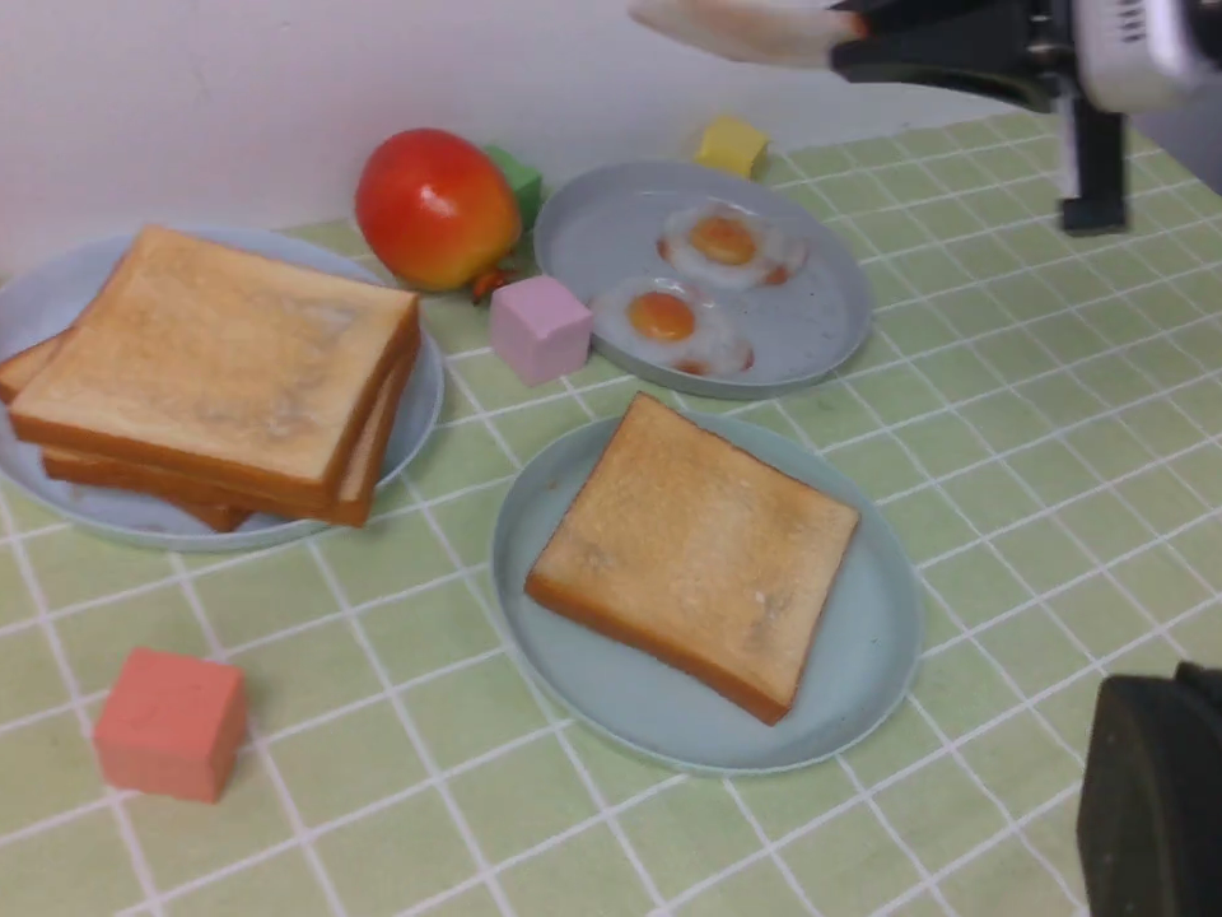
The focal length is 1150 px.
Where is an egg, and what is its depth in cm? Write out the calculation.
Position in the image: (658, 316)
Edge pixels: (590, 299), (751, 348)
Apparent size = √((751 - 590)² + (348 - 299)²) = 168 px
Physical size ≈ 9.4 cm
Distance = focal length × physical size / apparent size = 1150 × 9.4 / 168 = 64.3 cm
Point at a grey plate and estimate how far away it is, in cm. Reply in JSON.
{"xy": [36, 303], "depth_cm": 50.1}
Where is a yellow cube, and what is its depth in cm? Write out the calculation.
Position in the image: (732, 148)
Edge pixels: (702, 135), (762, 155)
Apparent size = √((762 - 702)² + (155 - 135)²) = 63 px
Physical size ≈ 4.0 cm
Distance = focal length × physical size / apparent size = 1150 × 4.0 / 63 = 73.0 cm
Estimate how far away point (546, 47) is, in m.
0.618
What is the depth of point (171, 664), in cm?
38.7
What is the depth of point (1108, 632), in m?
0.576
